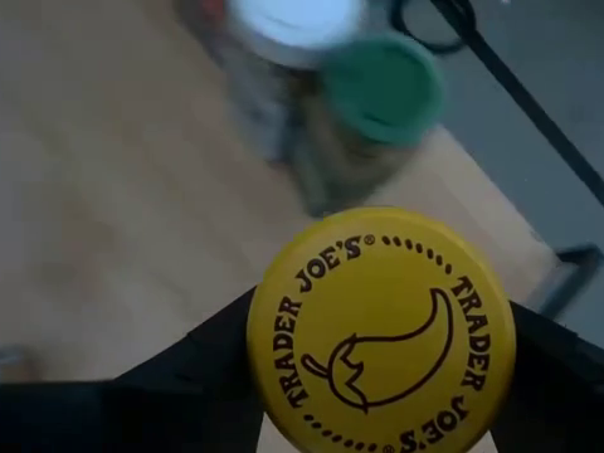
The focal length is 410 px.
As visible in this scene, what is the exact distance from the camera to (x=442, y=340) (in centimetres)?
6.9

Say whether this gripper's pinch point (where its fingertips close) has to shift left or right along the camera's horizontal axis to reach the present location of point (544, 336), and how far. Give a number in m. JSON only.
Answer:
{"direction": "right", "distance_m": 0.026}

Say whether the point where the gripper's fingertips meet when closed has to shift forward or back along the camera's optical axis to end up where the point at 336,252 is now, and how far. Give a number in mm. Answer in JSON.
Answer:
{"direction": "back", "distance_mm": 35}

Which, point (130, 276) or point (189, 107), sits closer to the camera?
point (130, 276)

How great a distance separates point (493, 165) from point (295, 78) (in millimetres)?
1322

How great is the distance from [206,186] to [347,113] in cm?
11.8

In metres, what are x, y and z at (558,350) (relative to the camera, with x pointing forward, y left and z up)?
(0.065, -0.043, -0.021)

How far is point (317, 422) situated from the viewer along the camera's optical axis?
0.071 m

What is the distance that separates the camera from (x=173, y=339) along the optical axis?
0.710 feet

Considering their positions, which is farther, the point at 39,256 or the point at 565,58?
the point at 565,58

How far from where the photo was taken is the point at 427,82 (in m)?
0.143

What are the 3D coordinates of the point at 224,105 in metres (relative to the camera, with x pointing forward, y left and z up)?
(0.243, 0.045, 0.071)

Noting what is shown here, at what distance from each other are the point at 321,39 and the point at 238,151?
108 mm

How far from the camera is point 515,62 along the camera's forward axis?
1404mm

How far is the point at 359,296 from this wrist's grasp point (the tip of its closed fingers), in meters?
0.038

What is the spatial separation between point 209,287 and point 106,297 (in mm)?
51

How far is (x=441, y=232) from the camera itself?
0.071m

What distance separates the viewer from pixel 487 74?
1375mm

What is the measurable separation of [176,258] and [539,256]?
21.9 centimetres

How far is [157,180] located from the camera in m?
0.230

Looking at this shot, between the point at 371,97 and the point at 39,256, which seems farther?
the point at 39,256

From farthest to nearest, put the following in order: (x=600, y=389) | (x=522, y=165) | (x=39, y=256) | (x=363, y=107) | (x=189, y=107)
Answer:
(x=522, y=165), (x=189, y=107), (x=39, y=256), (x=363, y=107), (x=600, y=389)

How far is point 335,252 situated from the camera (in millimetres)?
73

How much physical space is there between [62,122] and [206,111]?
0.251ft

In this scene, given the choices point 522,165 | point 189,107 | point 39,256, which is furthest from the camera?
point 522,165

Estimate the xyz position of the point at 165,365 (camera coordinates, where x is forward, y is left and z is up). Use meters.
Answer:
(0.064, 0.021, -0.021)

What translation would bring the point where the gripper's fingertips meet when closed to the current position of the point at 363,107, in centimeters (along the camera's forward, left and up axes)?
(3.1, -0.4, 6.0)
